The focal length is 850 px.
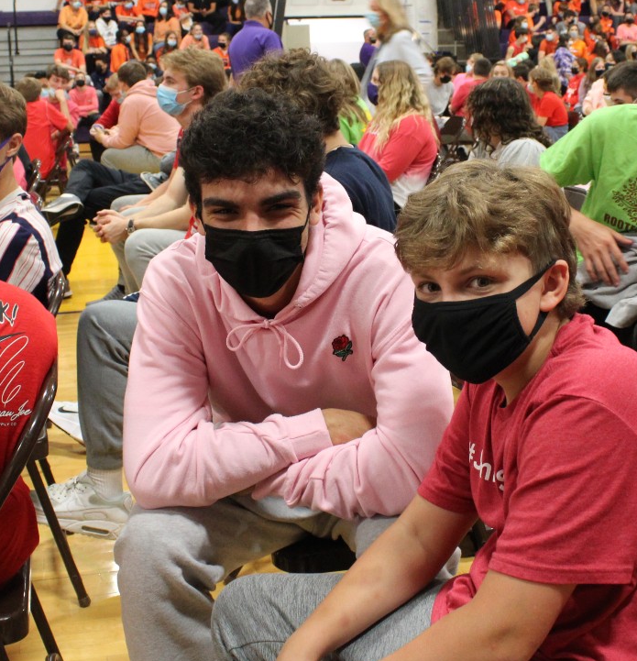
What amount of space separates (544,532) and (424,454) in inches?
20.2

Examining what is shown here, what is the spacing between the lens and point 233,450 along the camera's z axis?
155 cm

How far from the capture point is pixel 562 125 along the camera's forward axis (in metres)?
8.13

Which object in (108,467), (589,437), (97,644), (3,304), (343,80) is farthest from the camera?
(343,80)

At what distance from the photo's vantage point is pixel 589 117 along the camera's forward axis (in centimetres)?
237

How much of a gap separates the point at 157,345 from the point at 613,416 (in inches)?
37.6

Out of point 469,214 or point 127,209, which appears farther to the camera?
point 127,209

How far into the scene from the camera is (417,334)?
1262 mm

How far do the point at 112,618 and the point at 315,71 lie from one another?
1632 mm

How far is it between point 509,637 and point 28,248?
1.87m

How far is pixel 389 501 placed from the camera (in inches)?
60.4

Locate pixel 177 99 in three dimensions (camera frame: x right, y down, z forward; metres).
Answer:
(-0.60, -0.98, 3.57)

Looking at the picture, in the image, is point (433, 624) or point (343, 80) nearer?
point (433, 624)

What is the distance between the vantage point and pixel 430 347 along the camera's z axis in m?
1.26

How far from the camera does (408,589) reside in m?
1.31

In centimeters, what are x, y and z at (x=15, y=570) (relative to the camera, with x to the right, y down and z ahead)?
(-57, 45, 160)

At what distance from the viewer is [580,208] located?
255 cm

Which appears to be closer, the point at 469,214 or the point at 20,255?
the point at 469,214

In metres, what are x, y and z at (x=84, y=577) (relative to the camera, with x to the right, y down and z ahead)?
(-0.70, 0.74, 2.55)

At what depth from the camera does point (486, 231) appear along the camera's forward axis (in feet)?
3.74

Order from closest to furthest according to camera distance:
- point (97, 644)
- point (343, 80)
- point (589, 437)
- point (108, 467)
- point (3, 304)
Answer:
point (589, 437) < point (3, 304) < point (97, 644) < point (108, 467) < point (343, 80)

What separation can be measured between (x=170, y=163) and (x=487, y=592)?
137 inches

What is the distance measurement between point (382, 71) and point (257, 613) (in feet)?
11.8
